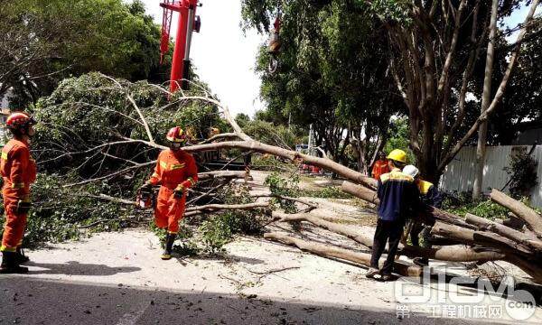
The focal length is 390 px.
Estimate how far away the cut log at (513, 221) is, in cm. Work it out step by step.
Endpoints: (504, 219), (522, 230)
True span ~ 24.9 cm
Apparent span = sqrt((522 - 504)**2 + (230 - 219)**2) = 21 px
Distance = focal length * true span / apparent span = 390 * 24.9 / 21 = 462.4 cm
